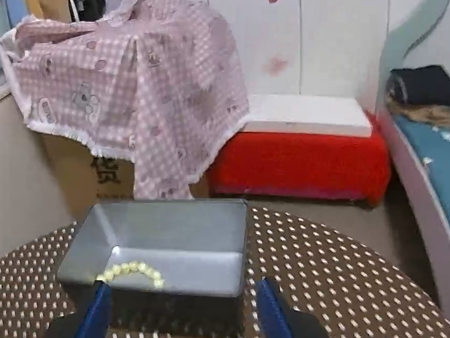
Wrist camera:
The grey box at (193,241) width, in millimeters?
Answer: Close to 112 mm.
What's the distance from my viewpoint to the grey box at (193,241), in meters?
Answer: Roughly 0.308 m from the viewpoint.
